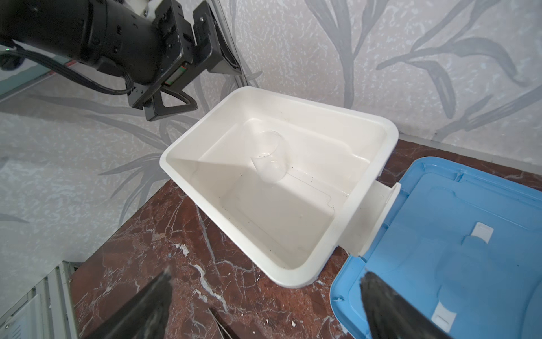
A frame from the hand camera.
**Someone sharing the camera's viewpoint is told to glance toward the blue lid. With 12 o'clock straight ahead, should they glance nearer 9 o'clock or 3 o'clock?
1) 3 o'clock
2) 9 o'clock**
1)

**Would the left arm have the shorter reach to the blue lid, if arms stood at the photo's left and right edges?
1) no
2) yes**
1)

